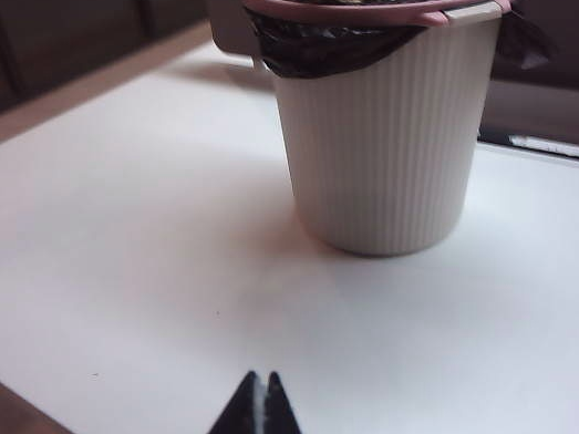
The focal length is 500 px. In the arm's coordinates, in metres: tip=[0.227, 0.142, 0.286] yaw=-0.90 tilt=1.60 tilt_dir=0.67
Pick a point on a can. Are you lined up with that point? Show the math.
Can: at (389, 133)
Going straight down, the gripper lands: below the image
Gap right in the image ≈ 0.060 m
Gap up in the image ≈ 0.324 m
Image right, in the arm's axes = (cos(yaw), sin(yaw)) = (cos(-0.90), sin(-0.90)) = (0.622, -0.783)
Image up, in the arm's axes = (-sin(yaw), cos(yaw)) = (0.783, 0.622)
Move = gap right * image right + gap up * image up = 0.060 * (0.622, -0.783) + 0.324 * (0.783, 0.622) = (0.291, 0.155) m
New position = tip + move = (0.227, 0.142) + (0.291, 0.155) = (0.518, 0.297) m
Length of the move = sqrt(0.291^2 + 0.155^2) = 0.330 m
Lined up (within 0.02 m)? 0.330 >= 0.02, so no
